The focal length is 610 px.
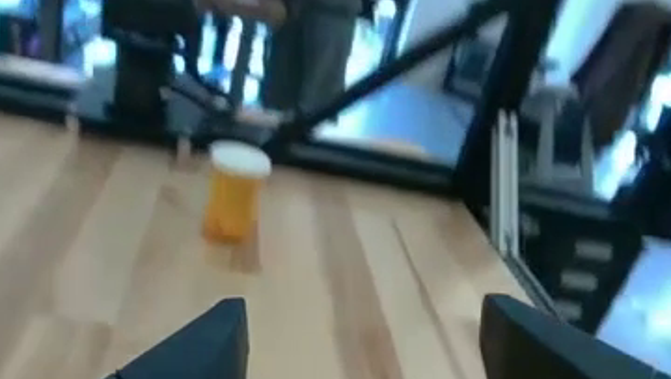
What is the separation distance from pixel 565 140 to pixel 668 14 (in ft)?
1.773

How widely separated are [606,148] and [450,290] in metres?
2.059

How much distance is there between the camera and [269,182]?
589 mm

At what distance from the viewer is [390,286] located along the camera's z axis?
0.466 metres

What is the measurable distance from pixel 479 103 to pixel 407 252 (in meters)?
0.205

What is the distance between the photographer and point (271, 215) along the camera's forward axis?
1.719ft

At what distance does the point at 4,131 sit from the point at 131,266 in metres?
0.236

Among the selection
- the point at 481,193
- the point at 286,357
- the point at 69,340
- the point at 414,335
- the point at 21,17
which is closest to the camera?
the point at 69,340

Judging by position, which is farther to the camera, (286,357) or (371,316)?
(371,316)

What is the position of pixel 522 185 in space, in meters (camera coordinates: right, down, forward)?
(0.220, -0.004, 0.722)

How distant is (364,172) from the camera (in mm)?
648

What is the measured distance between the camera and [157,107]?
23.58 inches

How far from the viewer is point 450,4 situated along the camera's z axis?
169.68 inches

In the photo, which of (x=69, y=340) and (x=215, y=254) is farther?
(x=215, y=254)

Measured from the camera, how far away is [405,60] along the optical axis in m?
0.605

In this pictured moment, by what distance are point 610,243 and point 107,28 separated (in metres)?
0.594

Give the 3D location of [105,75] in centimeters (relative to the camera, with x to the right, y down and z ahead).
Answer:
(-25.3, -12.5, 65.7)

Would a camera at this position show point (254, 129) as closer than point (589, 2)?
Yes

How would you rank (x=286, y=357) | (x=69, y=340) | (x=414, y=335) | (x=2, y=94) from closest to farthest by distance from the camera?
(x=69, y=340) < (x=286, y=357) < (x=414, y=335) < (x=2, y=94)

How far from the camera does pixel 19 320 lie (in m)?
0.321

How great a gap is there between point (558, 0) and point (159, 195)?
0.419 metres

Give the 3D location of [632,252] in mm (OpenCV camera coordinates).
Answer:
(349, 75, 721)

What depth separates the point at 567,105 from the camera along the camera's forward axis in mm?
2283
